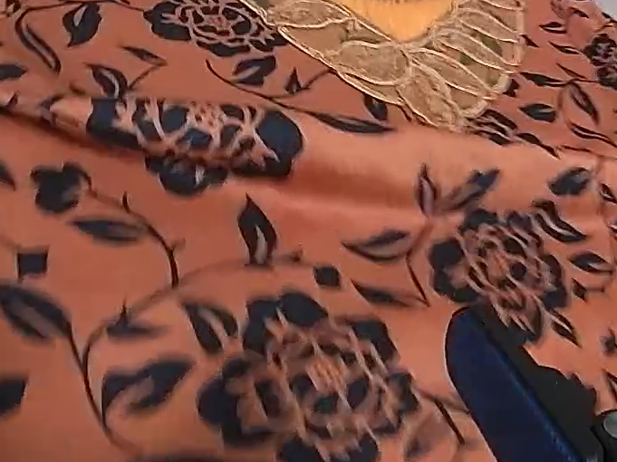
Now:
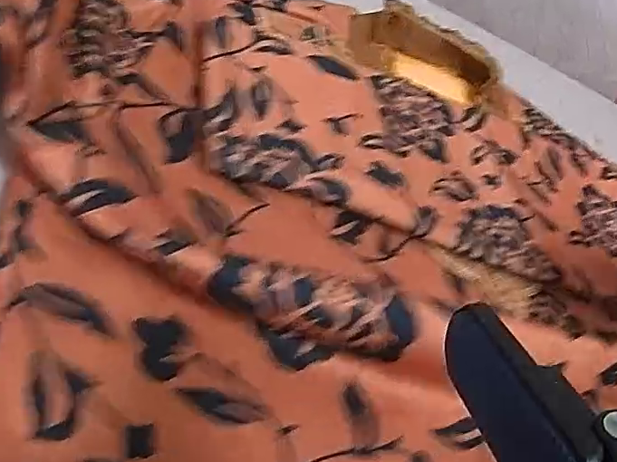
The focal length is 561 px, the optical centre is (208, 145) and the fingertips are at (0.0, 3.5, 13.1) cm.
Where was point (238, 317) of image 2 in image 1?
[130, 156]
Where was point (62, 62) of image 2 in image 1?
out of view
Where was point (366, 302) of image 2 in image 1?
[241, 119]
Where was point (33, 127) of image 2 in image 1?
out of view
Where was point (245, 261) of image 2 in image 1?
[115, 101]
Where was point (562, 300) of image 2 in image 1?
[512, 120]
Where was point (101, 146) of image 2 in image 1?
out of view
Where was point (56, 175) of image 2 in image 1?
out of view
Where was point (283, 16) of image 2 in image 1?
out of view
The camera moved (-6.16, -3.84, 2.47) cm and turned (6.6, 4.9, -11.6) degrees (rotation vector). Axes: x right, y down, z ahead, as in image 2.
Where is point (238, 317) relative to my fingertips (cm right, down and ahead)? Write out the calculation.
Same point in image 1: (130, 156)
Lens distortion: small
With the camera's turn undone = (130, 156) rotated by (-6.6, -4.9, 11.6) degrees = (73, 200)
Shift in x = 73 - 238 = -165 px
Pixels from centre = 73 - 208 = -135 px
Depth = (focal length * move right - pixels from centre * move ahead) / shift = (561 * (-6.16) - (-135) * 2.47) / (-165) = (-3455.76 - (-333.45)) / (-165) = -3122.31 / (-165) = 18.9 cm
Right of the camera ~ 1.1 cm
Down from the camera ~ 6.0 cm
From the fingertips = (right, down, depth) - fingertips = (1.1, 6.0, 18.9) - (0.0, 3.5, 13.1) = (1.1, 2.5, 5.8) cm
Between the fingers? no
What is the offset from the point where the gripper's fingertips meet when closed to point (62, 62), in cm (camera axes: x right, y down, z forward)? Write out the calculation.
Same point in image 1: out of view, so can't triangulate
Estimated depth ~ 21.9 cm
Right of the camera ~ -5.9 cm
Down from the camera ~ -3.3 cm
From the fingertips = (right, down, depth) - fingertips = (-5.9, -3.3, 21.9) - (0.0, 3.5, 13.1) = (-5.9, -6.8, 8.8) cm
Between the fingers? no
